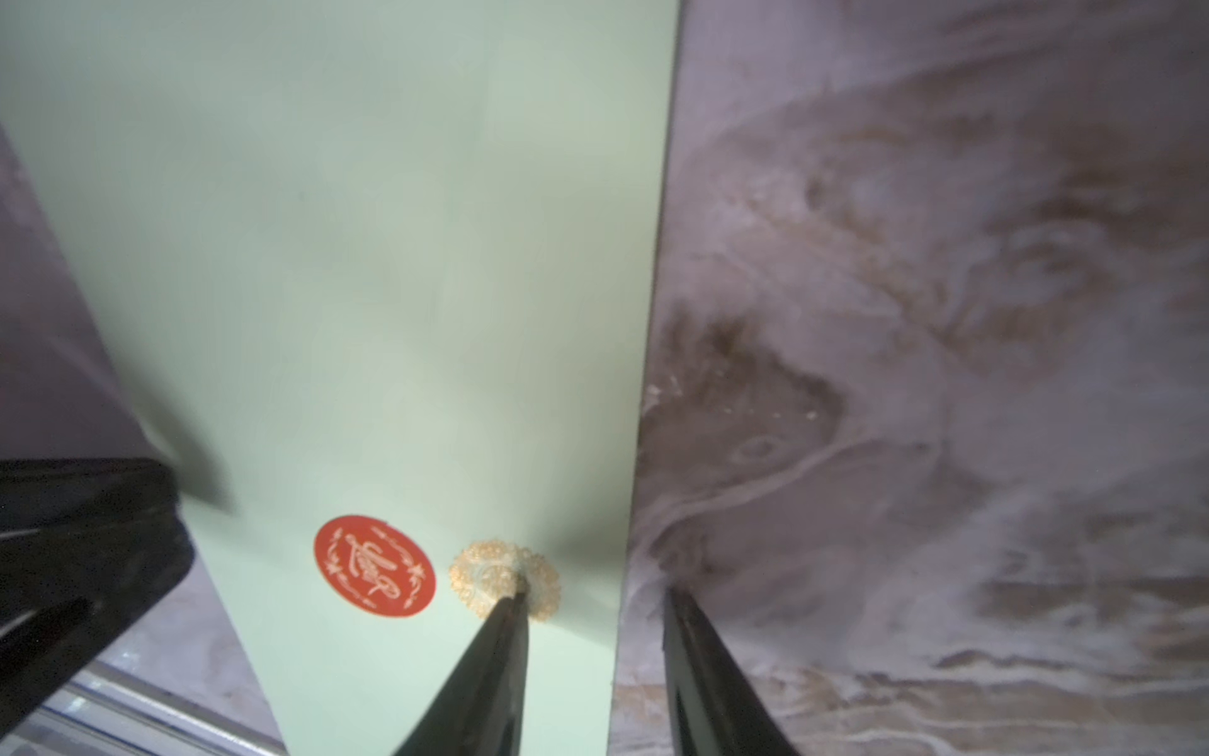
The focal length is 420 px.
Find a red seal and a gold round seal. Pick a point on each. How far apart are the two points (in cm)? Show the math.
Red seal: pixel (375, 565), depth ≈ 10.1 cm
Gold round seal: pixel (493, 568), depth ≈ 9.6 cm
Offset in the image plane ≈ 2.9 cm
Depth offset = 10.1 − 9.6 = 0.5 cm
Distance = √(offset in the image plane² + depth offset²) = √(2.9² + 0.5²) = 2.9 cm
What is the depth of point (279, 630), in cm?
11.8
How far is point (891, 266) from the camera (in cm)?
6.1
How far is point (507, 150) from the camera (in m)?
0.061
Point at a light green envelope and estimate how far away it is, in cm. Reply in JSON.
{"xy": [350, 195], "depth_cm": 6.7}
